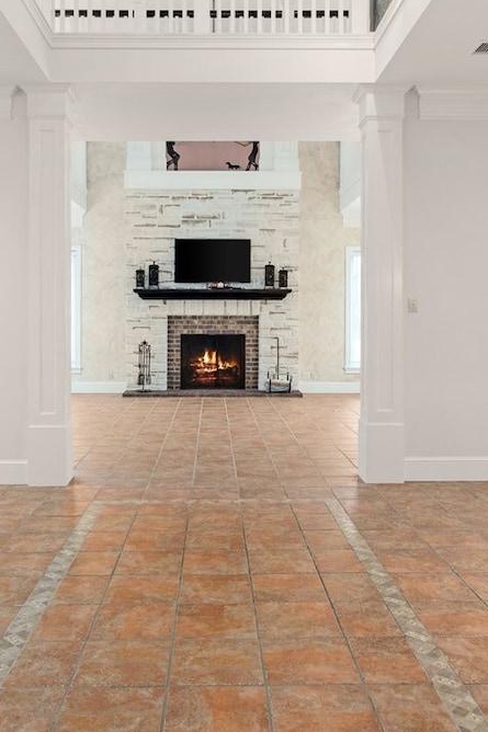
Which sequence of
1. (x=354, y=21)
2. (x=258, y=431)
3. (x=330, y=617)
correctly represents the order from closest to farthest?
(x=330, y=617) → (x=354, y=21) → (x=258, y=431)

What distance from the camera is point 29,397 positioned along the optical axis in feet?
16.0

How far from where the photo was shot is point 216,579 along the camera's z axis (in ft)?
10.7

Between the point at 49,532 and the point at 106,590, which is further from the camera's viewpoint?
the point at 49,532

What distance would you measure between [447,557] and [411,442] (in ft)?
5.27

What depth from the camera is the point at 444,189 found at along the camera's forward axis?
16.6 feet

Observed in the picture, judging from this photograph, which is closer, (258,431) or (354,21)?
(354,21)

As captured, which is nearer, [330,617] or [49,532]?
[330,617]

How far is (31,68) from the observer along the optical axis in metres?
4.30

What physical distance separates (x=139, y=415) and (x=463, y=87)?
205 inches

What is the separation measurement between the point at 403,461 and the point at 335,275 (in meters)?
6.31

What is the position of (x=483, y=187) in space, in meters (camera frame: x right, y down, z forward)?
(1.77, -1.32, 5.06)

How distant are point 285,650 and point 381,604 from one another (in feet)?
1.98

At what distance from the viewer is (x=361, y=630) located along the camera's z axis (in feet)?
9.07

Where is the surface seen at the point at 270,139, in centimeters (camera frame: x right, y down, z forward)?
(25, -215, 638)

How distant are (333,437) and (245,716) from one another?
4883mm

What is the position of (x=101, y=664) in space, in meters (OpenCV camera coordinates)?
(-0.51, 1.06, 2.48)

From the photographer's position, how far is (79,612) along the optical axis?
2.89m

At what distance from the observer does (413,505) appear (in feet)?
14.9

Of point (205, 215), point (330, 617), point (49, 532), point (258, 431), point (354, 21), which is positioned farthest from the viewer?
point (205, 215)

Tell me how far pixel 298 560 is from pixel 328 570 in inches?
7.3

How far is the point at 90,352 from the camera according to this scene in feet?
35.5

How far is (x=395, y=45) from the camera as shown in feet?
13.5
